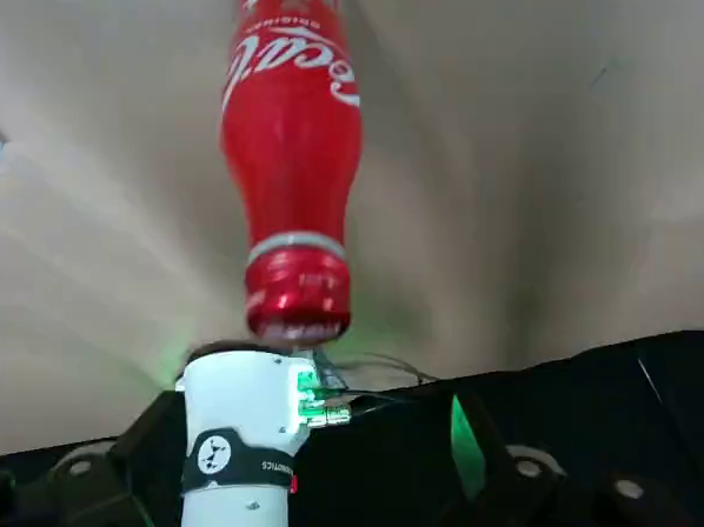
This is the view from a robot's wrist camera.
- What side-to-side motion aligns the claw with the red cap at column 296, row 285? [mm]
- The left/right gap between the gripper fingers and the red cap at column 296, row 285 measures 4mm to the left.
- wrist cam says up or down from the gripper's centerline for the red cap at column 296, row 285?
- To aim directly at the red cap at column 296, row 285, the end effector must shift, in its own camera frame, up.
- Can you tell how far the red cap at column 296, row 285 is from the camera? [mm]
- The scene depth at the red cap at column 296, row 285 is 113mm.
